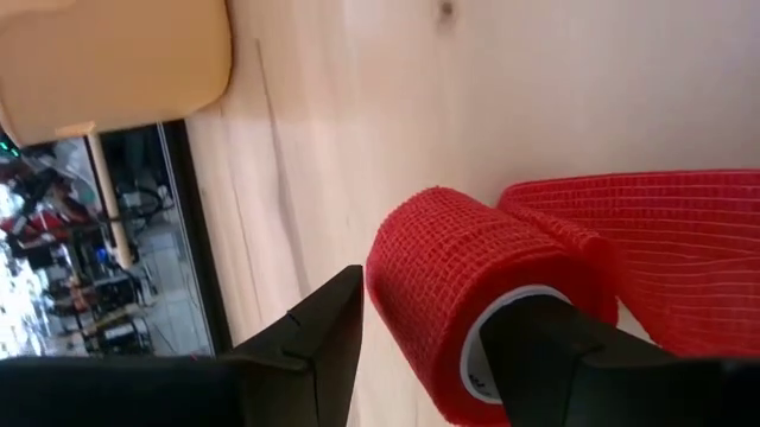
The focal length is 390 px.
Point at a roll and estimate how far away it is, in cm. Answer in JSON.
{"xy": [476, 285], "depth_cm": 7.5}
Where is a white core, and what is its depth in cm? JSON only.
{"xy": [477, 363], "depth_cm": 8.1}
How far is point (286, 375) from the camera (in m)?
0.046
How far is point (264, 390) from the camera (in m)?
0.039
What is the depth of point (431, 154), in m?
0.143
